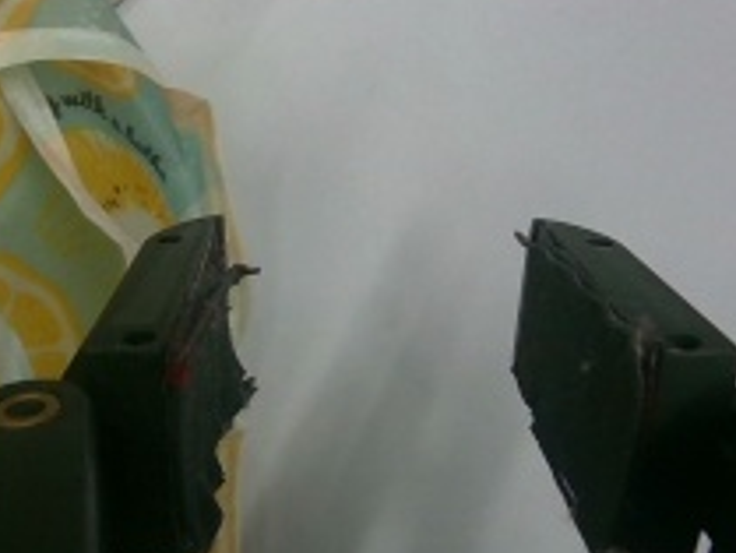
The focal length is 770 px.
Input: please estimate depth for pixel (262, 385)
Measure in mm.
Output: 158mm
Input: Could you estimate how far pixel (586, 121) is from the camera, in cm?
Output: 18.2cm
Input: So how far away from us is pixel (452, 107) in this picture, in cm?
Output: 18.1cm
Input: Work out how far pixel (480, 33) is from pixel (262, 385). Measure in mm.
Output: 100mm
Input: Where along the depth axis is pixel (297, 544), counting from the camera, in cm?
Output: 14.9cm
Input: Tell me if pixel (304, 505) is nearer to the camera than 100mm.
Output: no
